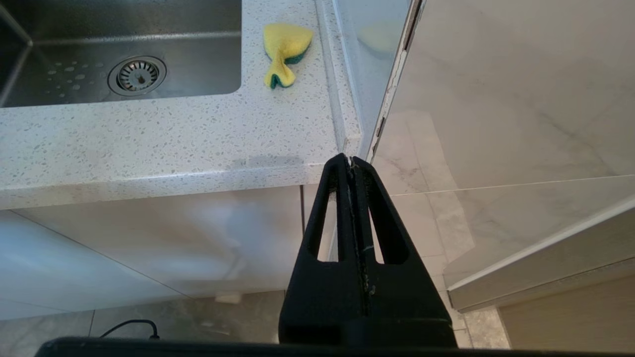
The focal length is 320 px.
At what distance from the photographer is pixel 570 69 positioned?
0.220 metres

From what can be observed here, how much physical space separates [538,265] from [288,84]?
2.191 feet

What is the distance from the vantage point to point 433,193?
38.3 centimetres

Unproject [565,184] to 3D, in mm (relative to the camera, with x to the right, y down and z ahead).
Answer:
(309, 8, 400)

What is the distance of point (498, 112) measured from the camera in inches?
10.10

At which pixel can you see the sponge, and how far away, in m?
(285, 49), 0.361 m

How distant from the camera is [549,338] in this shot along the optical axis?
81.6cm

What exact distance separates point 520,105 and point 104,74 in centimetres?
74.1

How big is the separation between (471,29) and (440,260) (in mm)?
623

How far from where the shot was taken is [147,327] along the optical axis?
1.071 m

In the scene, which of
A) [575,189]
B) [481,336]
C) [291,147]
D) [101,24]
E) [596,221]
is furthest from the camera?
[481,336]

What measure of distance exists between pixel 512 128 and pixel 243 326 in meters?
1.031

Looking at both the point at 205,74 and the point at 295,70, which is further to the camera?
the point at 205,74

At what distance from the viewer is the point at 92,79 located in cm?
64.7

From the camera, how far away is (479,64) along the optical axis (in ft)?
0.685

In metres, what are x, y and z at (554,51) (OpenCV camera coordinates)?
(0.151, -0.082, 0.205)

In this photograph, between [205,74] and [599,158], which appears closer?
[599,158]

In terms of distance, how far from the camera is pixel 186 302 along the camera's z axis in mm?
1082
